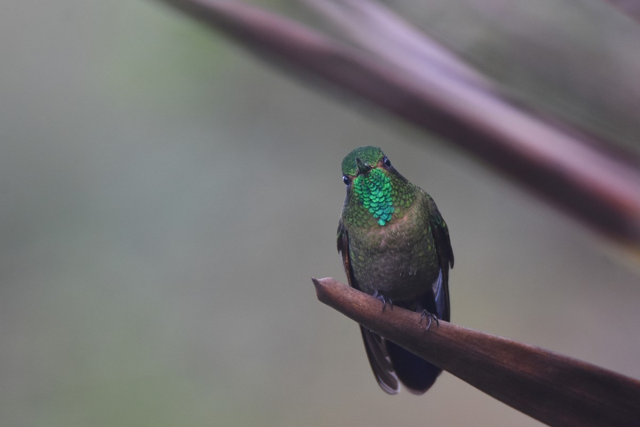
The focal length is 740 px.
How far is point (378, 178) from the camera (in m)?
0.228
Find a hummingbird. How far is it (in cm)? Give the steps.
Position in the image: (393, 259)
Endpoints: (375, 148), (416, 394)
Size in pixels = √((416 - 375)² + (394 - 148)²) = 249 px
True size ≈ 8.3 cm
Distance from the camera = focal length × true size / size in pixels = 740 × 8.3 / 249 = 24.7 cm
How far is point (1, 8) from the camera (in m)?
0.334
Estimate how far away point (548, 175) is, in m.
0.230
